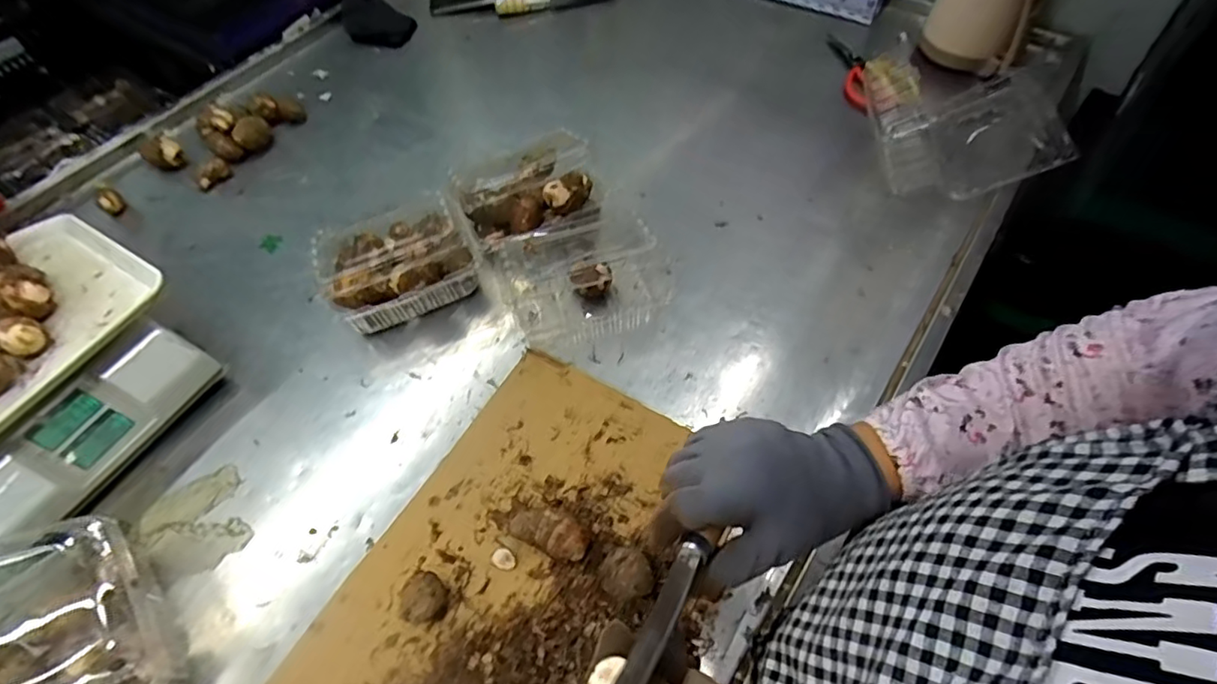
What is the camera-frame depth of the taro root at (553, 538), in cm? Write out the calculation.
Edge pixels: (513, 517), (585, 553)
Physical span across the line of sight ≈ 7.0 cm
Span in pixels = √((585 - 513)² + (553 - 517)²) = 80 px
Focal length ≈ 590 px
Depth = focal length · physical span / span in pixels = 590 · 7.0 / 80 = 51.6 cm
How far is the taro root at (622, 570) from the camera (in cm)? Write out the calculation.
Edge pixels: (598, 573), (652, 573)
Physical span across the line of sight ≈ 4.5 cm
Span in pixels = 652 - 598 = 54 px
Depth = focal length · physical span / span in pixels = 590 · 4.5 / 54 = 49.2 cm
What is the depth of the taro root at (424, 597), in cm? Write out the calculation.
Edge pixels: (424, 570), (424, 624)
Physical span across the line of sight ≈ 4.4 cm
Span in pixels = 624 - 570 = 54 px
Depth = focal length · physical span / span in pixels = 590 · 4.4 / 54 = 48.1 cm
